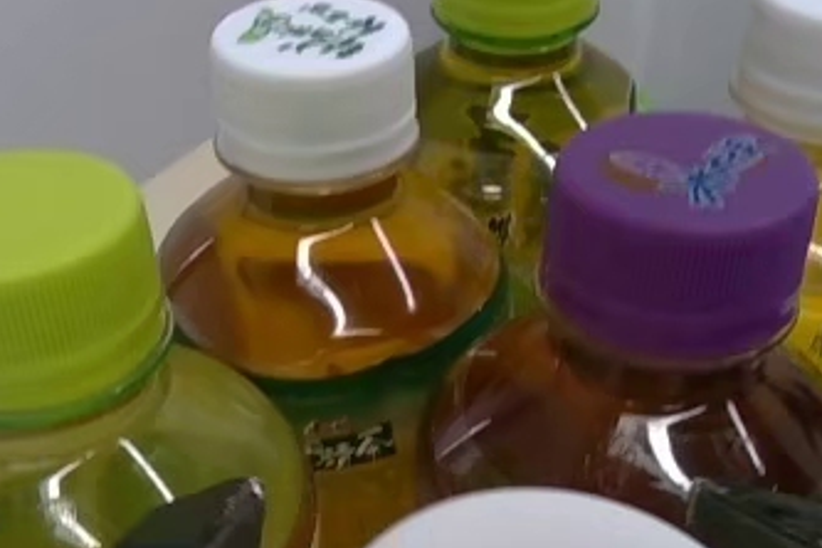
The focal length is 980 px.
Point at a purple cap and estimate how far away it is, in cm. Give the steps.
Pixel: (680, 223)
Edge pixels: (550, 217), (807, 254)
Size in the image = √((807 - 550)² + (254 - 217)²) = 260 px
Physical size ≈ 2.9 cm
Depth = focal length × physical size / size in the image = 980 × 2.9 / 260 = 10.9 cm
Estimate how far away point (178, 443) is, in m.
0.123
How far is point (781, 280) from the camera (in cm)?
11.1
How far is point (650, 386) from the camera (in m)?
0.120
